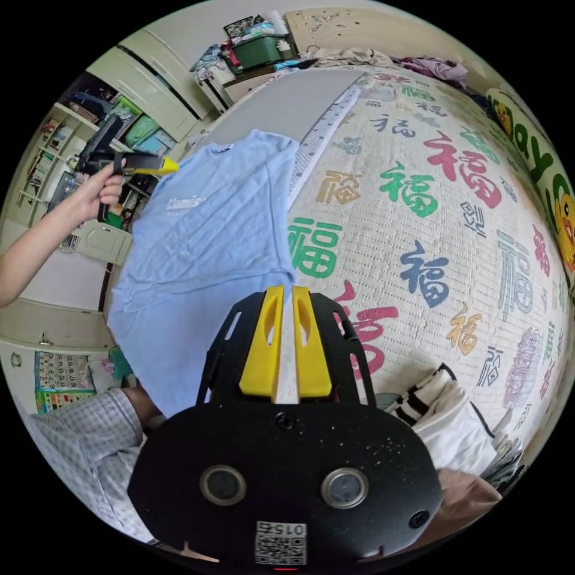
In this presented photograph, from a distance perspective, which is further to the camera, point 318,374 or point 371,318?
point 371,318

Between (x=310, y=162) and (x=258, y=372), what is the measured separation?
389 mm

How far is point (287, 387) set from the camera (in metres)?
0.250

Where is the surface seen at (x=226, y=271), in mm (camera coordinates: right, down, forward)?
(-117, -40, 298)

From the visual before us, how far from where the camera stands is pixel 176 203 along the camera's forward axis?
15.71 inches

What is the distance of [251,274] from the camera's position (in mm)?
281

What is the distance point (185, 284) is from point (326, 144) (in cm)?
45.5

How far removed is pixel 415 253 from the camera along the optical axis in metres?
0.209

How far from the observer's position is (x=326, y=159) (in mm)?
290

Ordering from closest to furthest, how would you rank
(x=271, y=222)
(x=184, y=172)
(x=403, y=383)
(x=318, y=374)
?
(x=318, y=374) < (x=403, y=383) < (x=271, y=222) < (x=184, y=172)

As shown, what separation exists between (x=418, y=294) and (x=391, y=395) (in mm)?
154

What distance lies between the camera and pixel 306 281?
0.264 meters

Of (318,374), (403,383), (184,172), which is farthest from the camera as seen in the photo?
(184,172)

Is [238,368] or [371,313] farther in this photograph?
[371,313]

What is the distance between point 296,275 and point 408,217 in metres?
0.216

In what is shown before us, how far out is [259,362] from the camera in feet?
0.227

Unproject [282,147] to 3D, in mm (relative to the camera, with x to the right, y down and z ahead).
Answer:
(-15, -346, 311)

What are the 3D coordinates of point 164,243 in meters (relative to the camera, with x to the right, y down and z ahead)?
(-0.340, -0.136, 0.374)

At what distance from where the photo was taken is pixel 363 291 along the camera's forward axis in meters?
0.232

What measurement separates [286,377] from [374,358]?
0.460ft

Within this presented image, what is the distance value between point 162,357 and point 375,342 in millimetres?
456

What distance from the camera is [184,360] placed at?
1.002ft

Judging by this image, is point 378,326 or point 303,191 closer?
point 378,326
